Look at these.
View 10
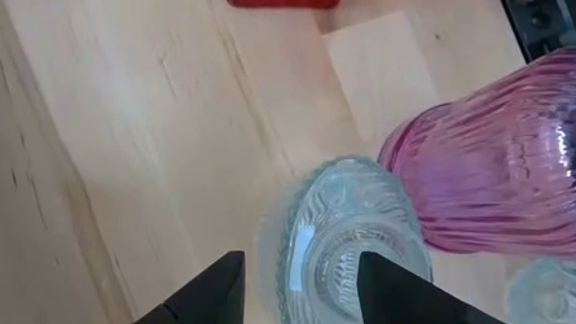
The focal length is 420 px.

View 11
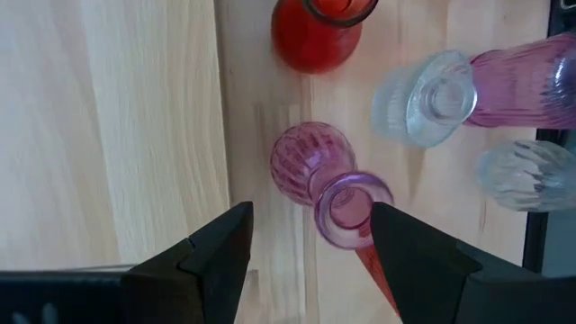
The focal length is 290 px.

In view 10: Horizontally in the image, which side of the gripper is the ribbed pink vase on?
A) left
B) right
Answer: B
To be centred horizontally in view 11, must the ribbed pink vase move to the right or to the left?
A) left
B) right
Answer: A
